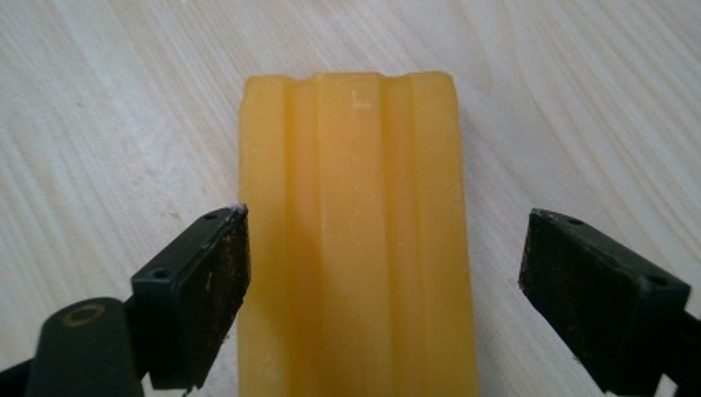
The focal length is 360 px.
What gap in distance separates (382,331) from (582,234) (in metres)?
0.06

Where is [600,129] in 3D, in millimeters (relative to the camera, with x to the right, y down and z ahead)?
(105, -29, 149)

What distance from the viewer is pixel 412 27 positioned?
151mm

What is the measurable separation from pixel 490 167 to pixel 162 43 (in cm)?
14.4

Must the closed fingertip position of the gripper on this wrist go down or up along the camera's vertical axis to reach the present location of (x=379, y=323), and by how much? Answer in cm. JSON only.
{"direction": "down", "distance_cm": 3.1}

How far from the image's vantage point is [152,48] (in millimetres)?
148

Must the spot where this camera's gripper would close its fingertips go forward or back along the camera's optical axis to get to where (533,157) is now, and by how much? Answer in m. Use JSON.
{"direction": "forward", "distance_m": 0.034}

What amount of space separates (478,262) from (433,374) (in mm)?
51

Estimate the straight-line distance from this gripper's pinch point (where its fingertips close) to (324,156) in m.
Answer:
0.03

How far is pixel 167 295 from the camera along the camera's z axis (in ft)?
0.20

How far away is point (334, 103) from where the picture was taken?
0.378ft

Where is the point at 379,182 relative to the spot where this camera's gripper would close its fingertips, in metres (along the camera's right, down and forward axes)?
(0.000, -0.011, 0.001)

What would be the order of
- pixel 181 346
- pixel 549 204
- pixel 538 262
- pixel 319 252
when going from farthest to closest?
pixel 549 204 → pixel 319 252 → pixel 538 262 → pixel 181 346

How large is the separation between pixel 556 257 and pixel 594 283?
11mm

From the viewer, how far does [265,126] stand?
11.6 centimetres

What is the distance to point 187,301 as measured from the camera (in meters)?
0.06

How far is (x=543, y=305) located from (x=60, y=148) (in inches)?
6.98

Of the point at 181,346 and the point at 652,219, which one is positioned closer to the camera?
the point at 181,346

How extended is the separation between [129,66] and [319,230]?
0.357 feet

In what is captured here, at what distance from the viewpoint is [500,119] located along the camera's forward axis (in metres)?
0.15

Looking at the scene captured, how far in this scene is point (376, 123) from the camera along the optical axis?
11.5 cm

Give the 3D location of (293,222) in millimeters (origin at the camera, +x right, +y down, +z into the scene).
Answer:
(-18, 8, 113)

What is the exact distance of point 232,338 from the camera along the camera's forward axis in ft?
0.44

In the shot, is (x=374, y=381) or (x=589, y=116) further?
(x=589, y=116)

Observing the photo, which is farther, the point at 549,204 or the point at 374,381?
the point at 549,204

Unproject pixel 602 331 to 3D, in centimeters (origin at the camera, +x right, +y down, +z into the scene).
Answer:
(4.8, 2.6, 6.8)

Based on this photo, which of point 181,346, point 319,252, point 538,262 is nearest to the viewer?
point 181,346
